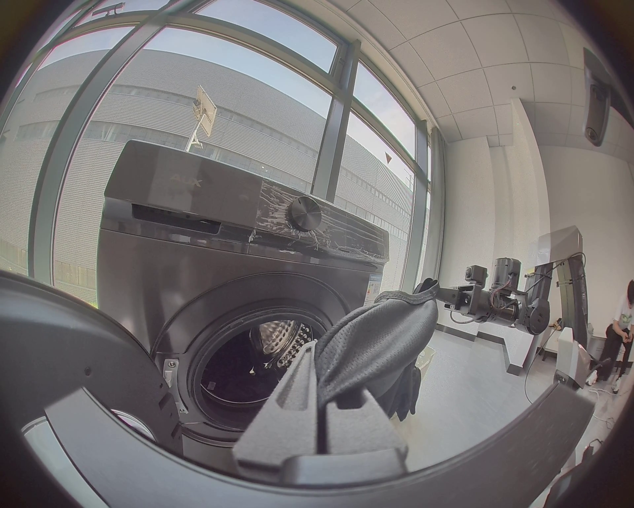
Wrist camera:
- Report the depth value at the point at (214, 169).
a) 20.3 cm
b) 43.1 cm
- a) 20.3 cm
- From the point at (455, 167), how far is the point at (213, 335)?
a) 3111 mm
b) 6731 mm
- a) 3111 mm
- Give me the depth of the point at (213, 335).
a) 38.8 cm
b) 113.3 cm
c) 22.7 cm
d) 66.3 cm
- c) 22.7 cm
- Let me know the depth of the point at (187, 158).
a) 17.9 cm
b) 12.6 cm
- a) 17.9 cm
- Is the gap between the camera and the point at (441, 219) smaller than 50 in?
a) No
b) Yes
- a) No
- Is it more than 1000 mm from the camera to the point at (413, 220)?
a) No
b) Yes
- b) Yes
